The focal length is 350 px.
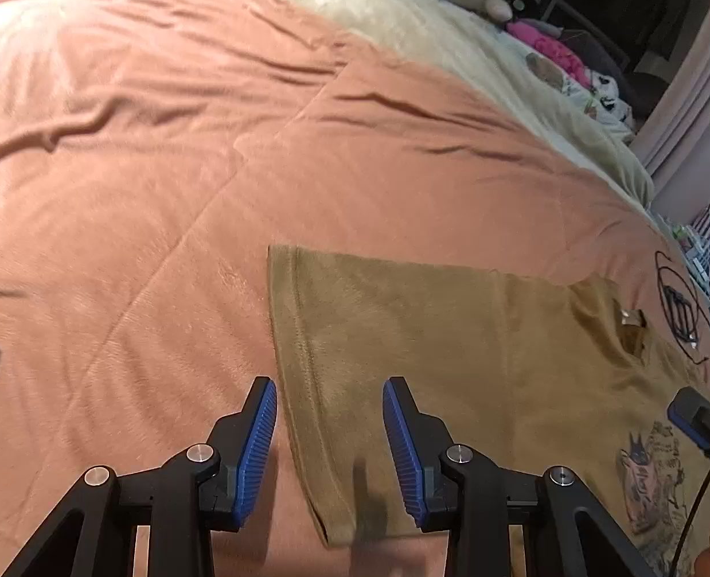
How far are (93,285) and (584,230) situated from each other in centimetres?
56.9

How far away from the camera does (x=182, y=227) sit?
20.4 centimetres

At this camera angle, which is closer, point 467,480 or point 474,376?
point 467,480

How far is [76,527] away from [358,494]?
13.0 centimetres

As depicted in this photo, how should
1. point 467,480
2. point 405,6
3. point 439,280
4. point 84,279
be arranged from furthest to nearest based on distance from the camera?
point 405,6, point 439,280, point 84,279, point 467,480

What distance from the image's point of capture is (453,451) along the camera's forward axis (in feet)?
0.240

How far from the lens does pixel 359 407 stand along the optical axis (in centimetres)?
17.8

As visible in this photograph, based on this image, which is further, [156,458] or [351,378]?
[351,378]

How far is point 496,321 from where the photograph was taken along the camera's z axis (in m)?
0.263

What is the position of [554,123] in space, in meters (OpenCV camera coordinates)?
(0.540, -0.437, 0.759)

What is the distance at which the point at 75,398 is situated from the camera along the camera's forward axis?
11.9cm

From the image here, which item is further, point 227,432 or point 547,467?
point 547,467

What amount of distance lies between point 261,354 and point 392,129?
0.324m

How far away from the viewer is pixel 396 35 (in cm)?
55.2

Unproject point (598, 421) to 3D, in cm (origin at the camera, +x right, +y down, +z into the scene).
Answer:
(20.8, 11.0, 23.0)

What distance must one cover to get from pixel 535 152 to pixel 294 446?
551mm

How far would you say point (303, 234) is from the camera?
242mm

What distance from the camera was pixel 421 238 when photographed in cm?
29.2

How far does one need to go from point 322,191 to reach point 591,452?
0.303 metres

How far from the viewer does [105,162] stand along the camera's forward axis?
0.208 meters

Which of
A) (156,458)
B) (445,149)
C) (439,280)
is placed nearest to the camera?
(156,458)

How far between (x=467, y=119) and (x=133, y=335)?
1.671 feet

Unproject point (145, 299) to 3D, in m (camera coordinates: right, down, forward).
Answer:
(-0.112, 0.006, 0.165)
